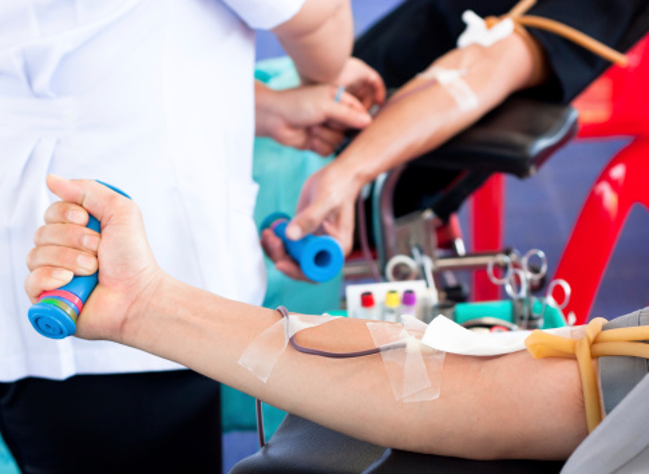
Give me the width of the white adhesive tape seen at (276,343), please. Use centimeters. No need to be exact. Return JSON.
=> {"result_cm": 2}
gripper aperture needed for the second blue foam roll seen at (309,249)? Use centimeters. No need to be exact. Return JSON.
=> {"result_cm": 3}
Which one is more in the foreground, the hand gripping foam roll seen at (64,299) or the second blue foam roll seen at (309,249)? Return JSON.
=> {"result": "hand gripping foam roll"}
